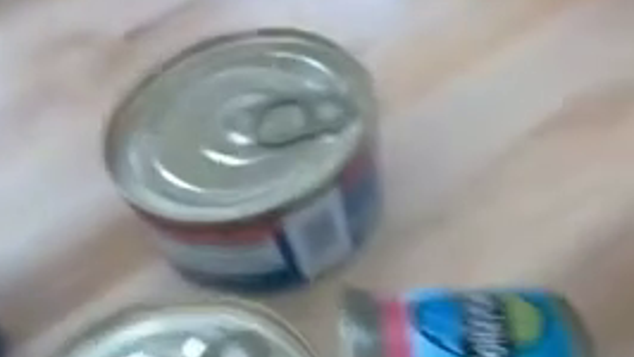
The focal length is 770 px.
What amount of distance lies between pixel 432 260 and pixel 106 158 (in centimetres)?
10.8

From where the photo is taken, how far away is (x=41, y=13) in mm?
380

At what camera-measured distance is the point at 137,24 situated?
360 millimetres

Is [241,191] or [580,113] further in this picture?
[580,113]

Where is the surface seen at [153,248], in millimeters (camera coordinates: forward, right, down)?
(271, -57, 25)

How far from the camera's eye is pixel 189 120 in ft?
0.82

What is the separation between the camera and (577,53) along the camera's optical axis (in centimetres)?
29.9

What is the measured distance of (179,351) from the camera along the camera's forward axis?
19.3 centimetres

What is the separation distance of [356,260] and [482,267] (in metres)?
0.04

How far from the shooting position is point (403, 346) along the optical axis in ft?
0.46

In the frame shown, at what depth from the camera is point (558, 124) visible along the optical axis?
27.7cm

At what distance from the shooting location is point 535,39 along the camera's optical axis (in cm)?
30.8

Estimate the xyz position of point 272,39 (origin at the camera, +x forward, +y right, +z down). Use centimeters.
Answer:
(26.7, -1.4, -4.6)

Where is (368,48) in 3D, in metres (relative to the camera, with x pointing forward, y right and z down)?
(0.322, 0.021, -0.052)

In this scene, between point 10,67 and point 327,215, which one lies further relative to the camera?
point 10,67

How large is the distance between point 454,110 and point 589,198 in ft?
0.20

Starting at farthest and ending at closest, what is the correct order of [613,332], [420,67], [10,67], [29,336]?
[10,67]
[420,67]
[29,336]
[613,332]

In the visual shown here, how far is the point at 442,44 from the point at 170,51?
11.6 cm

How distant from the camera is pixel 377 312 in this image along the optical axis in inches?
5.87

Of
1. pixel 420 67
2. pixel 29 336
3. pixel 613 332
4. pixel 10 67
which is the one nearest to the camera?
pixel 613 332

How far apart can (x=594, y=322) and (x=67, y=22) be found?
0.888 ft

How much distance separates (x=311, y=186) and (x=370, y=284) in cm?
4.2
